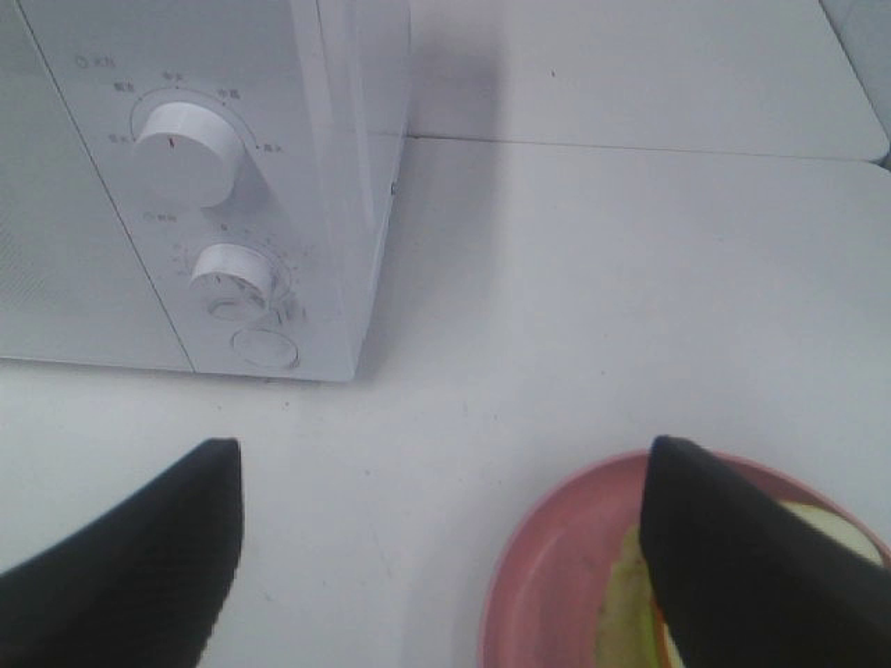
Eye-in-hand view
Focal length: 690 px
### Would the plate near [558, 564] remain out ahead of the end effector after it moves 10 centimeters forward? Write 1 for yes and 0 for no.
1

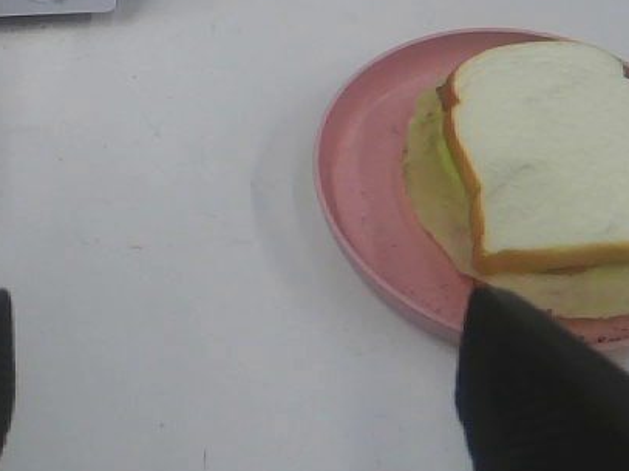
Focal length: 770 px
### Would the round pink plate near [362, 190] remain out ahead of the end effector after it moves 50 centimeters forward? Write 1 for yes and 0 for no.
0

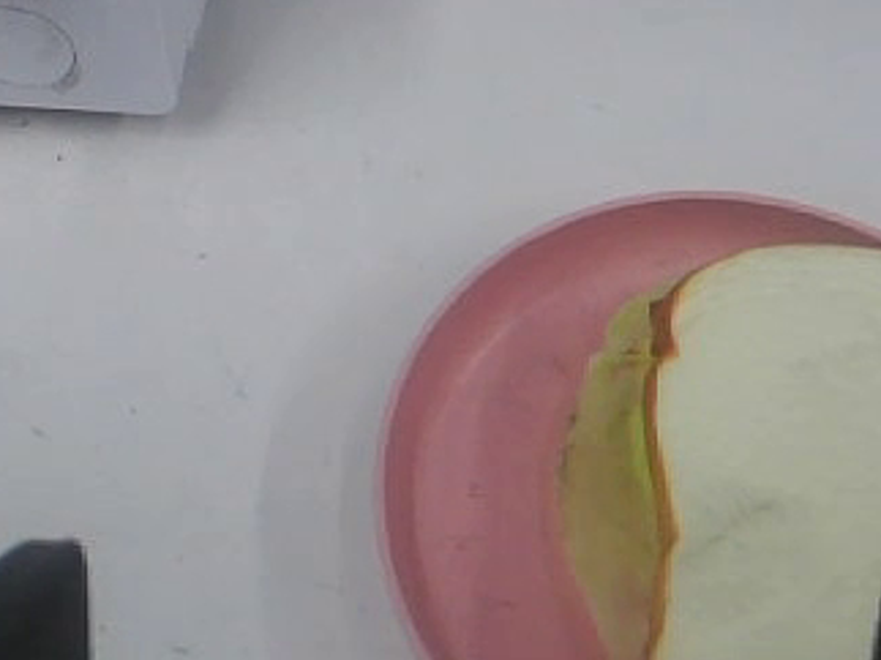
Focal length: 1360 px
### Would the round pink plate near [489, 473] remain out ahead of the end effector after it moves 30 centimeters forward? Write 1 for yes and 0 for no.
0

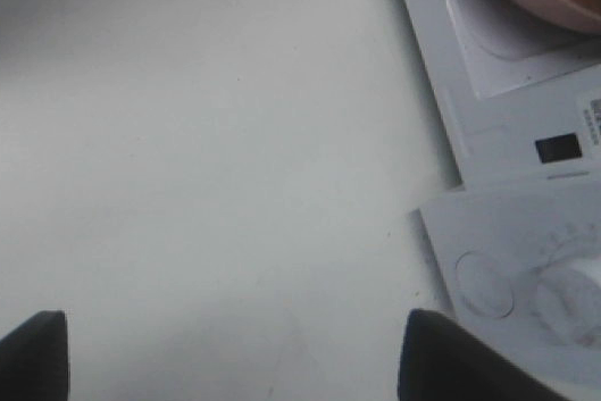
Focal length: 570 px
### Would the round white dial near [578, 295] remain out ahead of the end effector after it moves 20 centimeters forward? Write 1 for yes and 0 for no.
0

